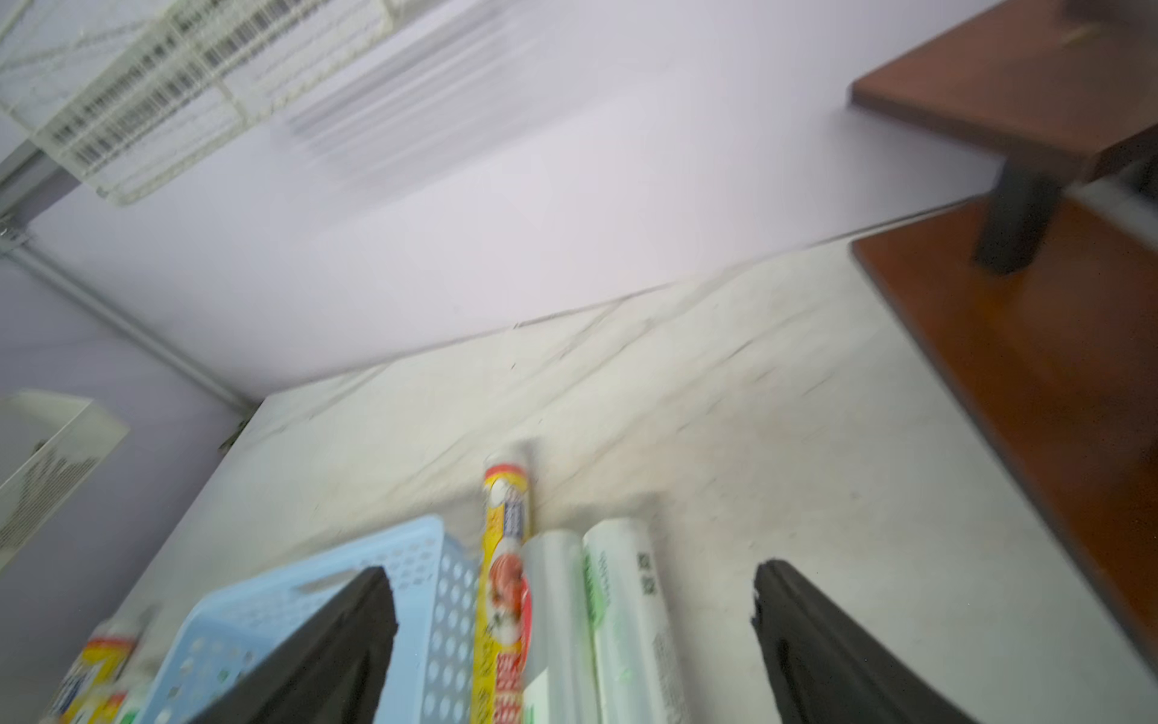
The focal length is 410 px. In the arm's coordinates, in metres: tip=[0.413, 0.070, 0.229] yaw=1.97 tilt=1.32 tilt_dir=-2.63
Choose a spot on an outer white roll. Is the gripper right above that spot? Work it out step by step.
Outer white roll: pixel (637, 662)
Spot straight below the gripper: below the image
Error right in the image ≈ -0.040 m
Error up in the image ≈ 0.028 m
Image right, in the arm's axes = (cos(yaw), sin(yaw)) = (cos(1.97), sin(1.97)) = (-0.389, 0.921)
Image up, in the arm's axes = (-sin(yaw), cos(yaw)) = (-0.921, -0.389)
Move = error right × image right + error up × image up = -0.040 × (-0.389, 0.921) + 0.028 × (-0.921, -0.389) = (-0.010, -0.048) m
Target = tip + move = (0.413, 0.070) + (-0.010, -0.048) = (0.403, 0.022) m
Distance to move = √((-0.010)² + (-0.048)²) = 0.049 m
Lined up (within 0.02 m)? 0.049 ≥ 0.02, so no
